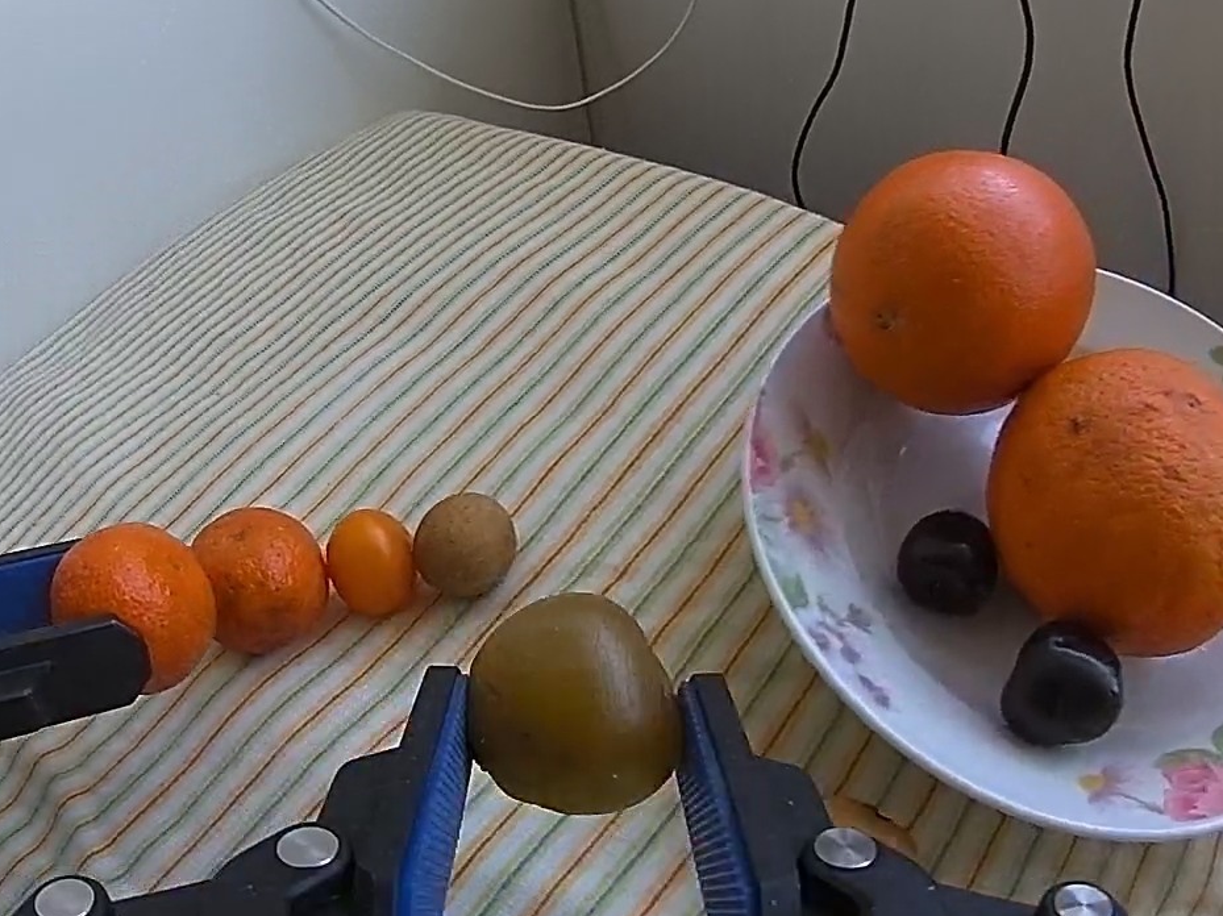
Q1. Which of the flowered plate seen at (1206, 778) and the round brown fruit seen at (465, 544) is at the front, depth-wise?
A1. The flowered plate, by the look of it.

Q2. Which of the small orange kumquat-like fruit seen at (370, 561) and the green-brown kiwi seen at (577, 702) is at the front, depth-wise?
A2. The green-brown kiwi, by the look of it.

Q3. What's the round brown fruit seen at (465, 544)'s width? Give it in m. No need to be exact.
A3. 0.03 m, roughly.

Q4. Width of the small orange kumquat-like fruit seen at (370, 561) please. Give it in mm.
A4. It's about 22 mm across.

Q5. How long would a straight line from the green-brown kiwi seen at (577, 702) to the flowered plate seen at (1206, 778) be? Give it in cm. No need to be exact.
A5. My estimate is 13 cm.

